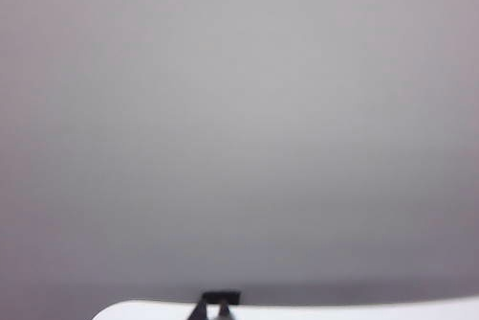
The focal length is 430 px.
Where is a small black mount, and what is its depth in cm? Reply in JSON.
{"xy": [216, 297], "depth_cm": 99.5}
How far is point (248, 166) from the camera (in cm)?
87.3
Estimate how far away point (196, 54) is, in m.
0.772
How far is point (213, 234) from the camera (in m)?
0.925
